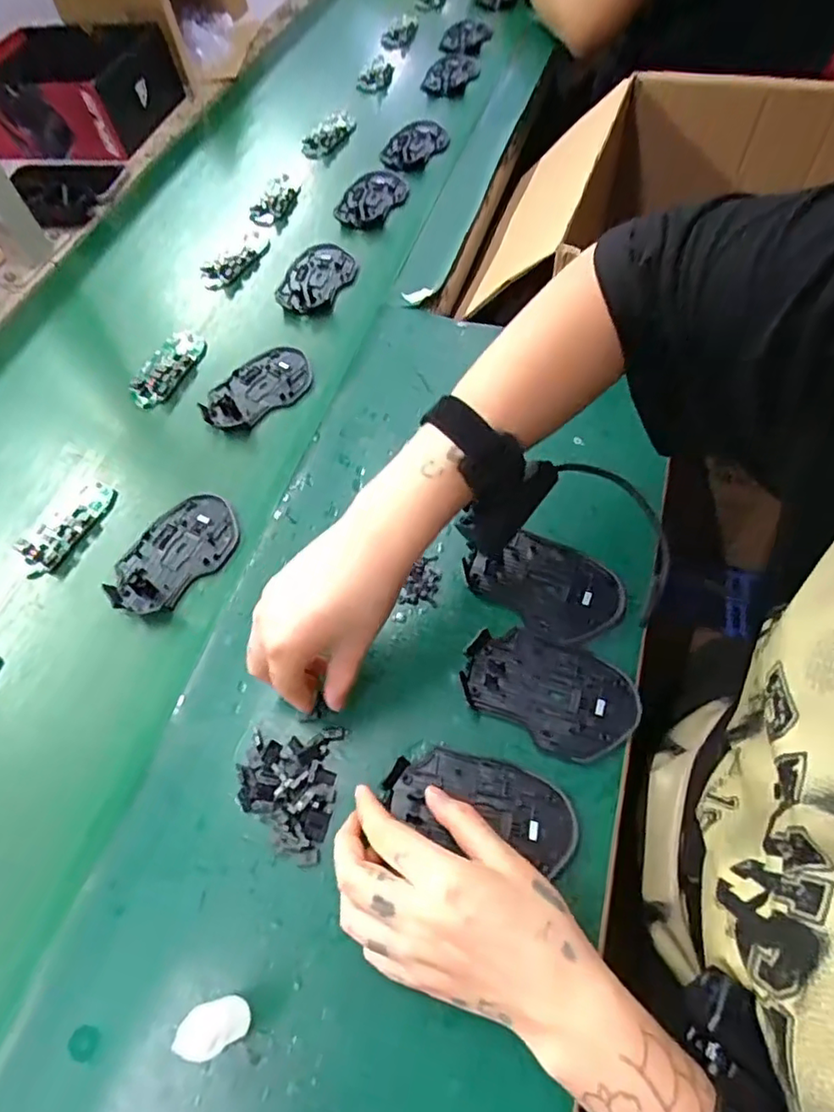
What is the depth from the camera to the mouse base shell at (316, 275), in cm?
65.0
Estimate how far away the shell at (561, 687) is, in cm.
40.3
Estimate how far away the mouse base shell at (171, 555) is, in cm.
48.4
